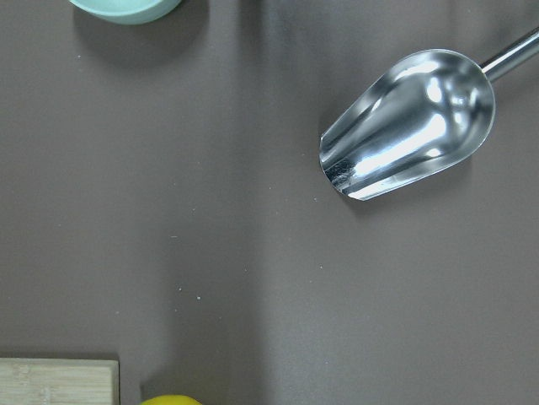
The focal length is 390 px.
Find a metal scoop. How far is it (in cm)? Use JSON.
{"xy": [425, 116], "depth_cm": 33.1}
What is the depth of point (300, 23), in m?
0.37
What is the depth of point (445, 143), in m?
0.33
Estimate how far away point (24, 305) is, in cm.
37.5
